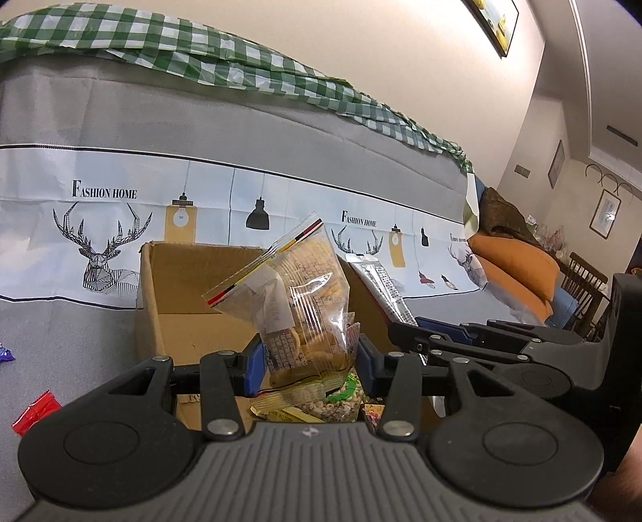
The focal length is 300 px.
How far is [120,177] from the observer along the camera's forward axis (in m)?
0.436

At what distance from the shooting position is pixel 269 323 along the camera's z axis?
143 millimetres

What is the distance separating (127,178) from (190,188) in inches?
4.97

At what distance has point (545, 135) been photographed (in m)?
2.219

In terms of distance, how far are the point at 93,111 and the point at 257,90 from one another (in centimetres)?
31.9

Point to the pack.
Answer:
(381,287)

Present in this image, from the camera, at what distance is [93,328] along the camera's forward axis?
11.78 inches

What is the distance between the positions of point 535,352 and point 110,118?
0.637 meters

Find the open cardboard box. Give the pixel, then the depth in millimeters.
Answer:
(193, 305), 371 millimeters

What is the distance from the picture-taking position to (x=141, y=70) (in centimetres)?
37.5

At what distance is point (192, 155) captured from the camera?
1.660ft

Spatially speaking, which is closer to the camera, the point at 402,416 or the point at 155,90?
the point at 402,416

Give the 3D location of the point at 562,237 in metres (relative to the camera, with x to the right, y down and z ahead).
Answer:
(2.793, -0.358, 2.450)

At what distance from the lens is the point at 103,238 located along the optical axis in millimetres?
434

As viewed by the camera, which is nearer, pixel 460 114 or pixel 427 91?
pixel 427 91

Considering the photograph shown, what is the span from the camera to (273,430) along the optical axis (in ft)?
0.197

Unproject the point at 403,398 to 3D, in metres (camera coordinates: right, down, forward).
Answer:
(0.024, 0.034, 0.072)

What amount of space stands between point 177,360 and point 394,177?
0.794m

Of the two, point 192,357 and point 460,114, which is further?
point 460,114
